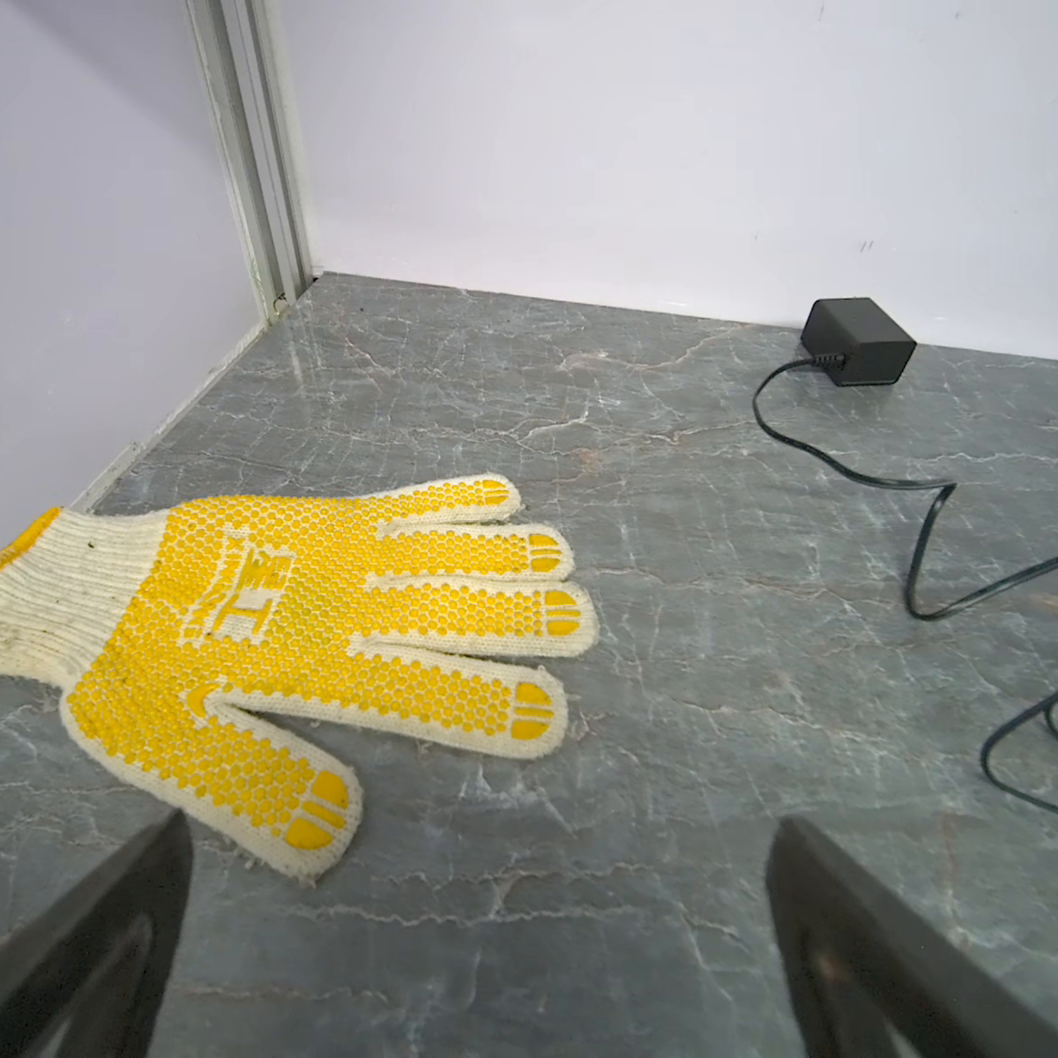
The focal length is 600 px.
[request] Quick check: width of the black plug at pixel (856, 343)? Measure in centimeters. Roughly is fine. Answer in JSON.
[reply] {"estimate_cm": 6}
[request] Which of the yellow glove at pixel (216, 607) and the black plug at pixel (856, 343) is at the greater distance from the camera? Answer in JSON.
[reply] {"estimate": "black plug"}
